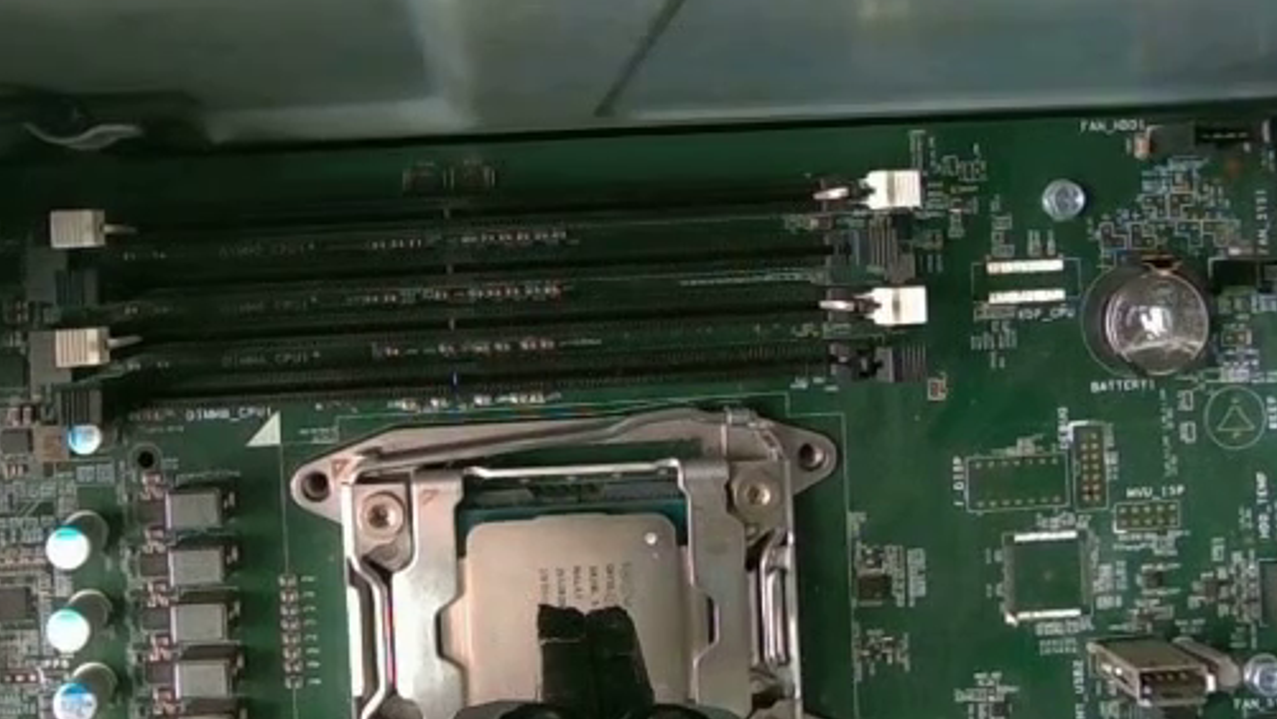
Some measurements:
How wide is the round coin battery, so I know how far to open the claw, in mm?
23 mm

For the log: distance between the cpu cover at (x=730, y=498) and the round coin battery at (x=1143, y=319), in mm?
85 mm

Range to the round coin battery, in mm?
189 mm

